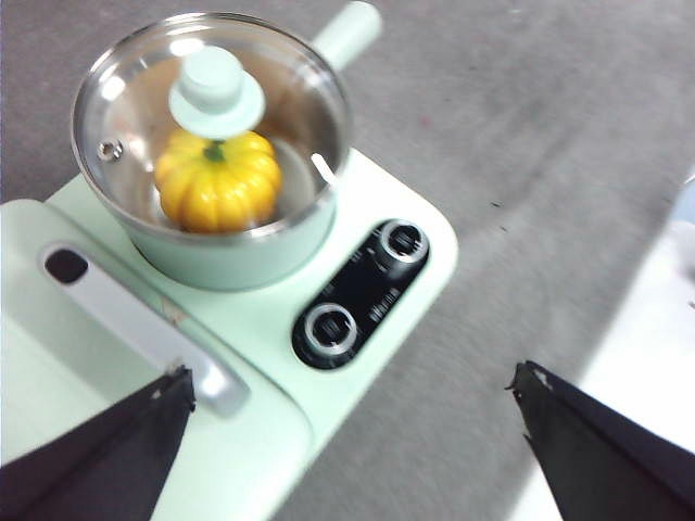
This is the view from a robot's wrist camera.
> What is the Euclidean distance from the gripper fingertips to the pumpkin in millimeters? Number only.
207
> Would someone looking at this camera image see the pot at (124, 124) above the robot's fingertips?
yes
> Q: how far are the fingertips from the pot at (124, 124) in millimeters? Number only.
262
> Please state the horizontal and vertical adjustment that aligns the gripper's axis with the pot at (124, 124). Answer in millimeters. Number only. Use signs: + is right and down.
[-145, -43]
